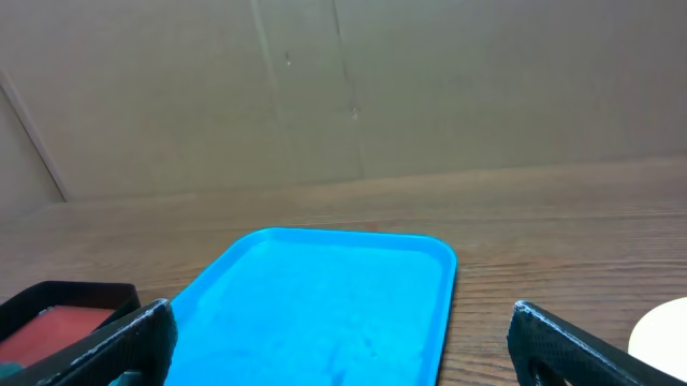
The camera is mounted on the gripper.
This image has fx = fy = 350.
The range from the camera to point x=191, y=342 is 35.5 cm.
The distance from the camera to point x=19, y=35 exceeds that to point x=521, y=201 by 24.6 cm.
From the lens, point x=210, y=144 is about 70.4 cm away.
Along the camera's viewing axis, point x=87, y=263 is 56.3 cm out.
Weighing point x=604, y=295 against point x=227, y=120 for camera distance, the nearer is point x=604, y=295.
